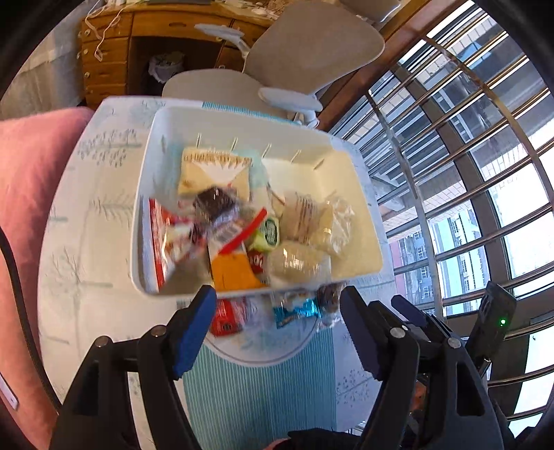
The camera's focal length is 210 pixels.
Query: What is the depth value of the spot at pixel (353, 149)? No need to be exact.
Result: 526 mm
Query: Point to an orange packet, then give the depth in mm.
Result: (231, 273), 206 mm
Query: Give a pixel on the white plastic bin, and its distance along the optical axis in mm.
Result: (353, 193), 338 mm
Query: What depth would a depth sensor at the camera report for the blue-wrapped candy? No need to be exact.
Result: 276 mm
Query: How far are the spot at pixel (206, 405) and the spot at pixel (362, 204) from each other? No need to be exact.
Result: 372 mm
